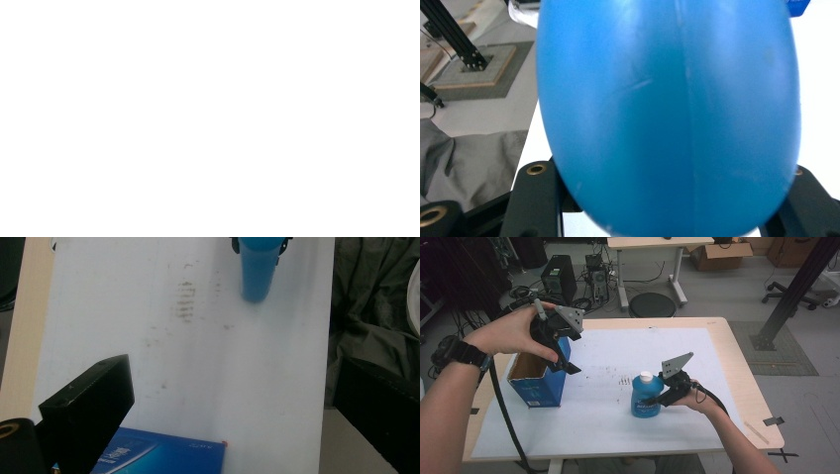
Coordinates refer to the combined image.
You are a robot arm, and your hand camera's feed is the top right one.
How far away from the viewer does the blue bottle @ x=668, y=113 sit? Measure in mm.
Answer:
It's roughly 47 mm from the lens.
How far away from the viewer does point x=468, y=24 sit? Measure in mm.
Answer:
It's roughly 1878 mm from the lens.
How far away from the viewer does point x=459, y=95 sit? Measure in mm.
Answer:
It's roughly 1324 mm from the lens.
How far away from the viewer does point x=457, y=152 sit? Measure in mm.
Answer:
It's roughly 331 mm from the lens.
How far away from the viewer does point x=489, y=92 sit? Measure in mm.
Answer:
It's roughly 1314 mm from the lens.
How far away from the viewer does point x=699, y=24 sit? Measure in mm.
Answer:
It's roughly 45 mm from the lens.
